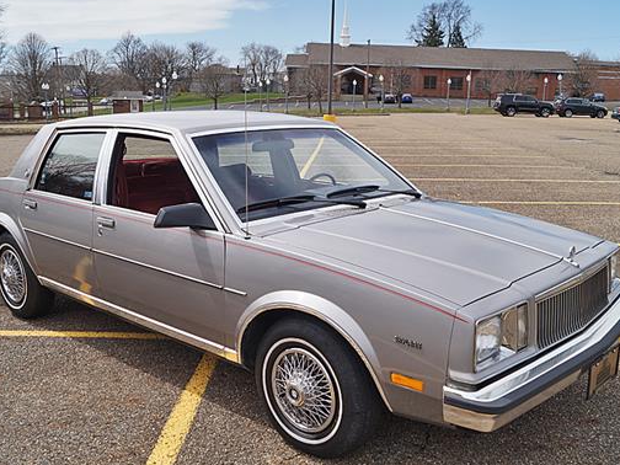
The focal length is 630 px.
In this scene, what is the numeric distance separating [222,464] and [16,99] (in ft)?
237

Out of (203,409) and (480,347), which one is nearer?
(480,347)

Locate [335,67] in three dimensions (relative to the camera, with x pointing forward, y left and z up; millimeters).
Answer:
(77844, -3113, 20487)

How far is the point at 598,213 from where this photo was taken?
9569 mm

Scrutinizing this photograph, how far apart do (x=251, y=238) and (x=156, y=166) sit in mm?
1331

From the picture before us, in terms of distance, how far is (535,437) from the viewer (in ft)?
10.8

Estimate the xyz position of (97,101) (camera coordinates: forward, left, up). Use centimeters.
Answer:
(5065, 1717, 1060)

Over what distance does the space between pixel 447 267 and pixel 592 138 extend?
1078 inches

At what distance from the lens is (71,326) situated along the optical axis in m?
4.83

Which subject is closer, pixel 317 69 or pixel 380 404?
pixel 380 404

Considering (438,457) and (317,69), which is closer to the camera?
(438,457)

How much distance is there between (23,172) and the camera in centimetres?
481

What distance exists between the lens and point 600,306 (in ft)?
11.2

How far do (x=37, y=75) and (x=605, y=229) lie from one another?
62.9 meters

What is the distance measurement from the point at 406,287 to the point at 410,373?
14.3 inches

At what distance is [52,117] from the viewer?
155ft

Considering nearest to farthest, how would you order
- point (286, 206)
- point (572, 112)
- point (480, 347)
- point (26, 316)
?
point (480, 347) → point (286, 206) → point (26, 316) → point (572, 112)

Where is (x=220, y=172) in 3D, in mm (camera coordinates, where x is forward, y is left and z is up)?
(3636, 518, 346)

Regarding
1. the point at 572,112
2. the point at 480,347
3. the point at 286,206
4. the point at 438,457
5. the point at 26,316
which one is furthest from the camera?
the point at 572,112

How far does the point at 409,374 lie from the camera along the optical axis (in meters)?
2.67

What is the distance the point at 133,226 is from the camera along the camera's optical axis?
149 inches

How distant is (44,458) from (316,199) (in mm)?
2029

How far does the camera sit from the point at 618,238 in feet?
25.8
